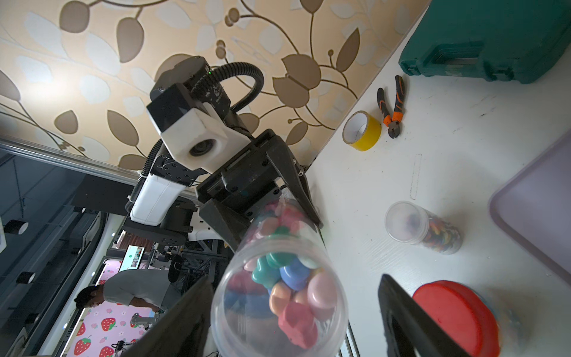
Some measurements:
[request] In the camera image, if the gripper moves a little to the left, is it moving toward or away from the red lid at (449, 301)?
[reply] away from
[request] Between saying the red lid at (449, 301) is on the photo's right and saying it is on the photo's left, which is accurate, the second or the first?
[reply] the first
